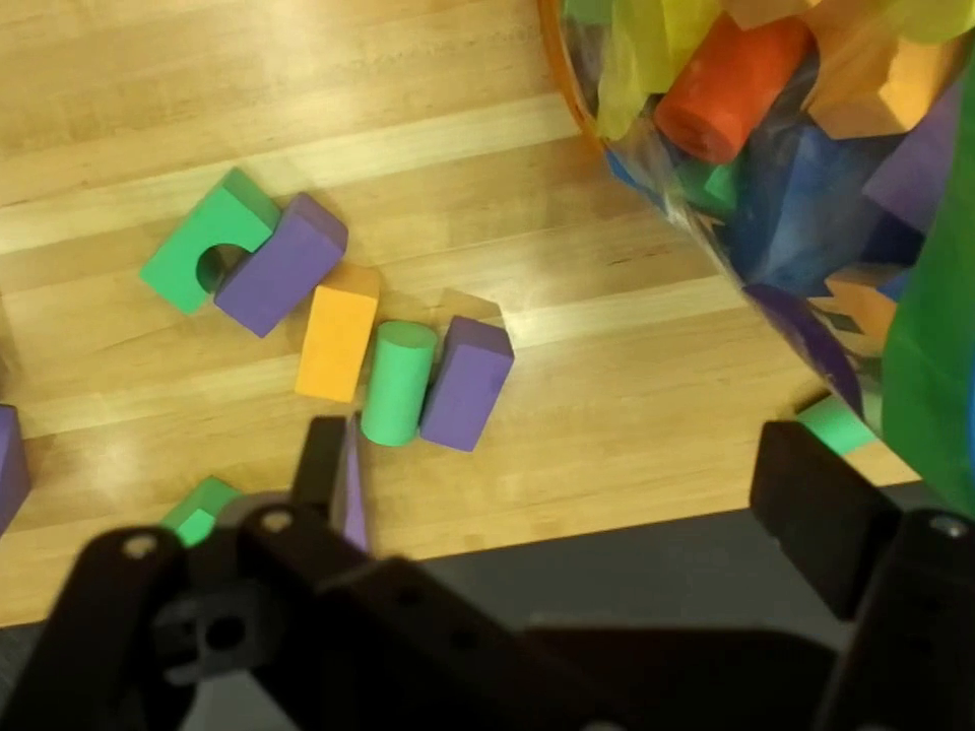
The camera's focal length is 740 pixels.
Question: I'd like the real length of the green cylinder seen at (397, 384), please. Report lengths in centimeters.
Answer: 8.1

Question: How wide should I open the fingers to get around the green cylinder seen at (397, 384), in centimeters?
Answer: 3.6

